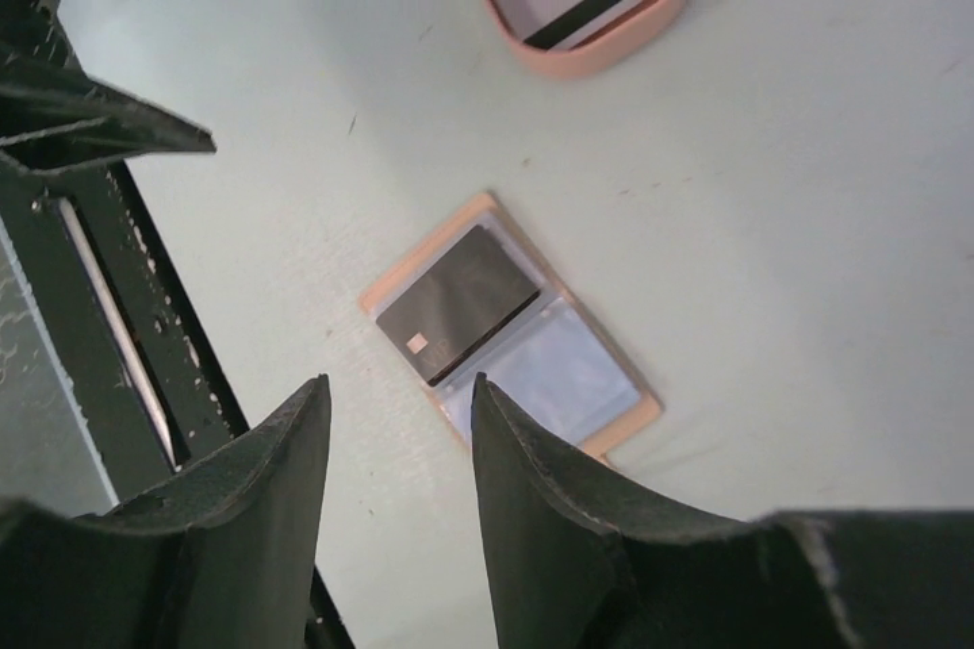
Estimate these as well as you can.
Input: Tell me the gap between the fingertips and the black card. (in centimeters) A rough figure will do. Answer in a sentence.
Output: That's about 19 centimetres.
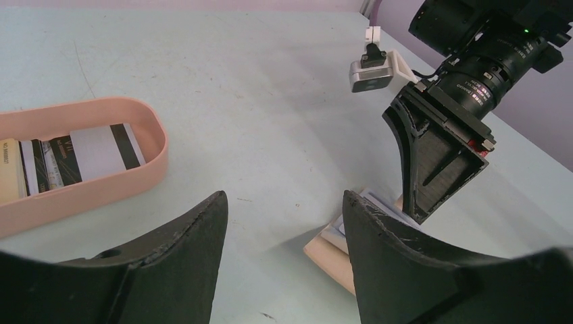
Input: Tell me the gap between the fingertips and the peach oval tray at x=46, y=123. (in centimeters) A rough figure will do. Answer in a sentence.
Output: That's about 26 centimetres.
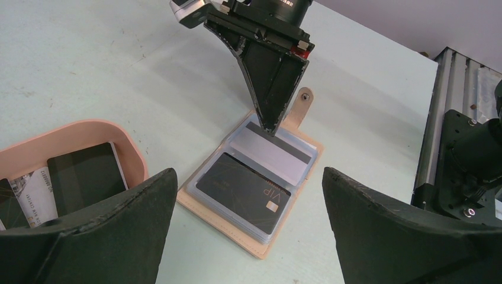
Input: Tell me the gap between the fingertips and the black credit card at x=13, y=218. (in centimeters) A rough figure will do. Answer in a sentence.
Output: That's about 20 centimetres.
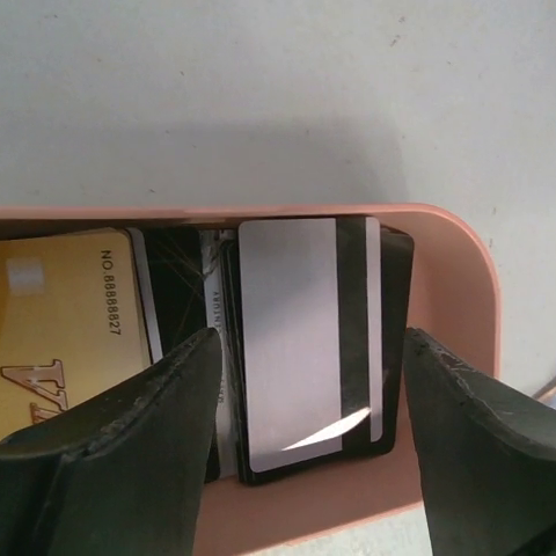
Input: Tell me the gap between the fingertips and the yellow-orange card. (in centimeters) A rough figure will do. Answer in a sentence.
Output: That's about 8 centimetres.
